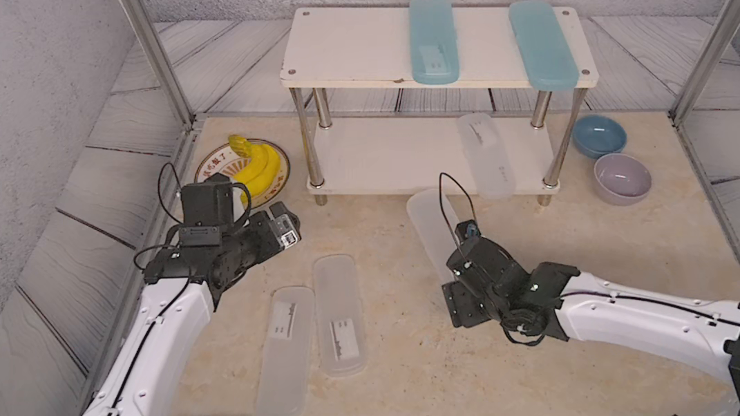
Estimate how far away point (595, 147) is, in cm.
114.1
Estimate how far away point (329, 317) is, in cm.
90.6
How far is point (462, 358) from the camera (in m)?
0.872
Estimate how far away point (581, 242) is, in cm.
102.0
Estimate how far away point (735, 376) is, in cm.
43.5
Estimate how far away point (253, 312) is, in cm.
92.8
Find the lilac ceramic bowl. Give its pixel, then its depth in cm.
(620, 178), 108.1 cm
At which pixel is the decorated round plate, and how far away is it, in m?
(221, 159), 1.145 m
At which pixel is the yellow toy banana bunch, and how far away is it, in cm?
(259, 168), 106.5 cm
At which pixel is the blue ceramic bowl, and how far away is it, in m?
(595, 136), 1.169 m
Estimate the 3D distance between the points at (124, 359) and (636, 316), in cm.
49.0
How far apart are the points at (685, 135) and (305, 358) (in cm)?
100.5
